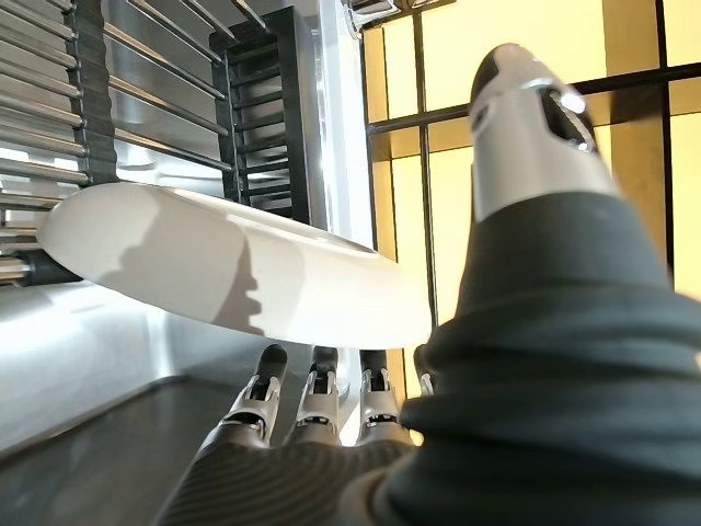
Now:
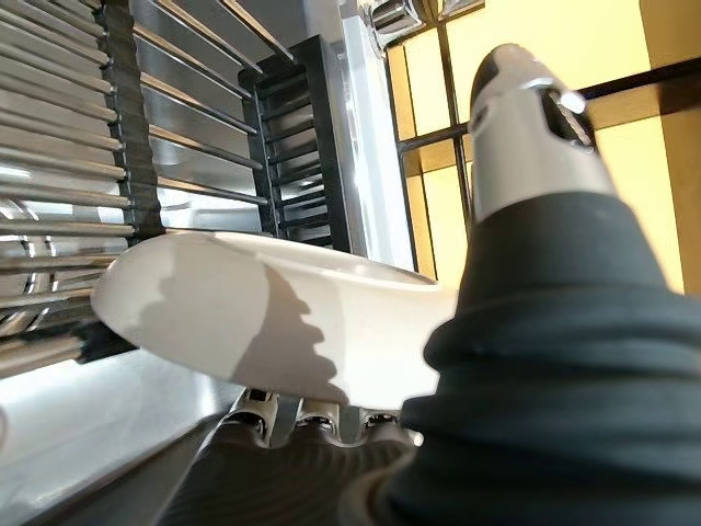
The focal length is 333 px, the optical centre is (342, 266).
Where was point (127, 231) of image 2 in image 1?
[80, 178]
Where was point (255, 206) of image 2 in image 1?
[219, 172]
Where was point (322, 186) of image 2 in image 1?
[286, 159]
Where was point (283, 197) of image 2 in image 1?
[247, 165]
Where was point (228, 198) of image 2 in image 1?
[191, 161]
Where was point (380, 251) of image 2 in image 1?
[339, 227]
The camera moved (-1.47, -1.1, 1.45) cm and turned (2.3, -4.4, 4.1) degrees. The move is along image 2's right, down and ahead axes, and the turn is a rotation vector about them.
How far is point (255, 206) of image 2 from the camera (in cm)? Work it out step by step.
Match in image 1: (219, 172)
Lens distortion: small
With the camera's turn undone = (219, 172) rotated by (-2.3, 4.4, -4.1) degrees = (243, 196)
Shift in x = 243 - 255 = -12 px
Pixels from centre = 243 - 342 = -99 px
Depth = (focal length * move right - pixels from centre * move ahead) / shift = (333 * (-1.47) - (-99) * 1.45) / (-12) = (-489.51 - (-143.55)) / (-12) = -345.96 / (-12) = 28.8 cm
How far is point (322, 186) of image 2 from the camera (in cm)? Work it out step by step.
Match in image 1: (286, 159)
Lens distortion: small
With the camera's turn undone = (286, 159) rotated by (-2.3, 4.4, -4.1) degrees = (306, 178)
Shift in x = 306 - 322 = -16 px
Pixels from centre = 306 - 342 = -36 px
Depth = (focal length * move right - pixels from centre * move ahead) / shift = (333 * (-1.47) - (-36) * 1.45) / (-16) = (-489.51 - (-52.2)) / (-16) = -437.31 / (-16) = 27.3 cm
